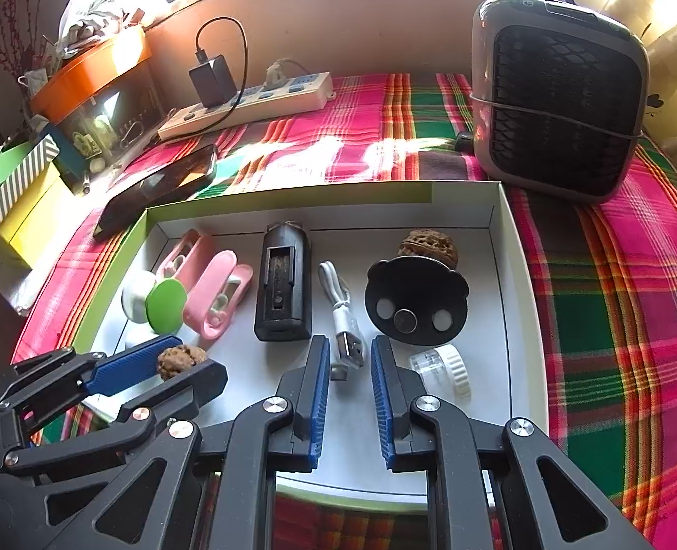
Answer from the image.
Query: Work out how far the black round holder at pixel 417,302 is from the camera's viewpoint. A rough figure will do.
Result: 0.13 m
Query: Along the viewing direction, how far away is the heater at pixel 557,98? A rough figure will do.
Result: 0.12 m
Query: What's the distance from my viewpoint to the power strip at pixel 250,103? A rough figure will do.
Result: 0.32 m
